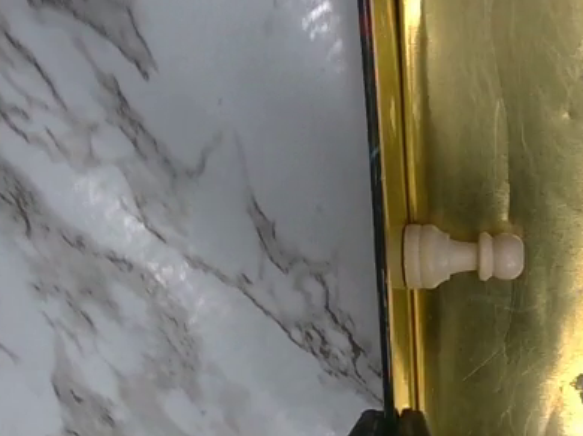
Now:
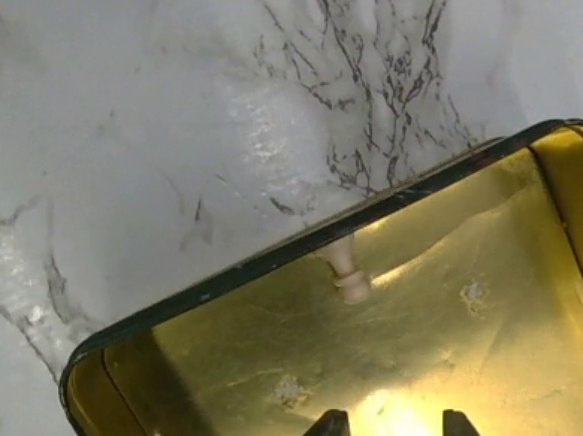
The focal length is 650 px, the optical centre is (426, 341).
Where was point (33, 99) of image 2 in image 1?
[184, 10]
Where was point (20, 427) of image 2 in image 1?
[269, 395]
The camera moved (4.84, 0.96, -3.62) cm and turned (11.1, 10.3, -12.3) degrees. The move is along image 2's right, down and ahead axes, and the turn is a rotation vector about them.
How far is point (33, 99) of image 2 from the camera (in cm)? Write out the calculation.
Same point in image 1: (184, 10)
Lens distortion: small
Corrected for the turn = (184, 10) rotated by (-11.1, -10.3, 12.3) degrees = (133, 83)
Shift in x = 133 − 33 = 100 px
Pixels from centre = 133 − 426 = -293 px
Depth = (focal length × move right − pixels from centre × move ahead) ÷ shift = (650 × 4.84 − (-293) × (-3.62)) ÷ 100 = (3146 − 1060.66) ÷ 100 = 2085.34 ÷ 100 = 20.9 cm
